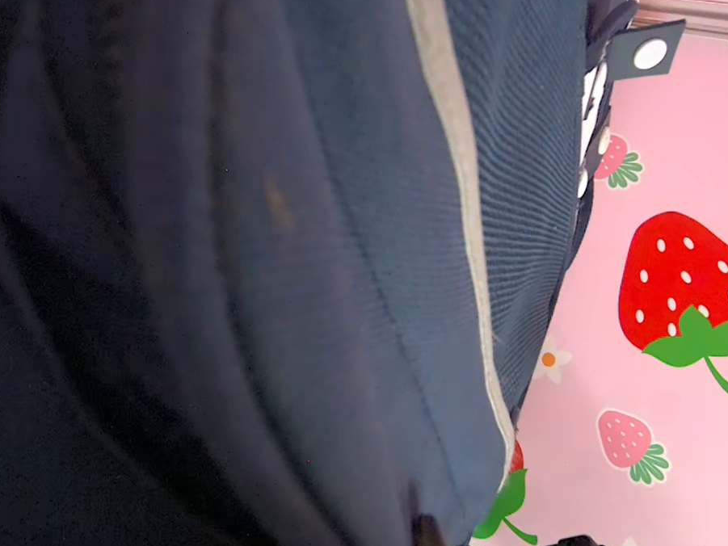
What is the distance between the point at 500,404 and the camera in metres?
0.152

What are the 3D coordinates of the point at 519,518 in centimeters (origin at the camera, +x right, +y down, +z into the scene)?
(21.9, 31.7, 76.5)

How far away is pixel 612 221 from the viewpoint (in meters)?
0.740

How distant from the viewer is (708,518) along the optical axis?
0.653 metres

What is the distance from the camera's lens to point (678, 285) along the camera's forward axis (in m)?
0.691

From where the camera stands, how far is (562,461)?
74.3cm

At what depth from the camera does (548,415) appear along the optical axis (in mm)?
758

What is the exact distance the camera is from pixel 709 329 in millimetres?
670

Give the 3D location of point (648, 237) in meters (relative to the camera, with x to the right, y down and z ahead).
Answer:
(0.391, -0.046, 0.714)

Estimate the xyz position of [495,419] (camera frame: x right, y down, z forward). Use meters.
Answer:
(0.037, 0.038, 0.151)

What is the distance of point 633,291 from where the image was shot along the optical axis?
2.355ft

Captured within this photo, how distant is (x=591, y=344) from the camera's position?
73.8 cm
